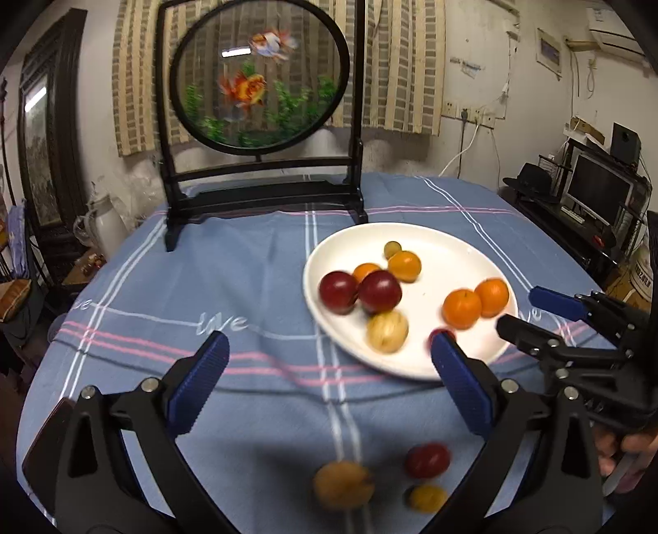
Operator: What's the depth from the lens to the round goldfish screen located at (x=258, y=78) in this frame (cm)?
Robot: approx. 31.2 cm
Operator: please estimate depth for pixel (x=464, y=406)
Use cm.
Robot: approx. 7.3 cm
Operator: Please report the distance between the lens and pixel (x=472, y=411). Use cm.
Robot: approx. 6.6 cm
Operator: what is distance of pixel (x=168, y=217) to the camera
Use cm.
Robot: approx. 36.9 cm
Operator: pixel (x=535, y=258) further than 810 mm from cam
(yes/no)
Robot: no
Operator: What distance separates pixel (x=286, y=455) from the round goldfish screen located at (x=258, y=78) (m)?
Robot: approx. 0.472 m
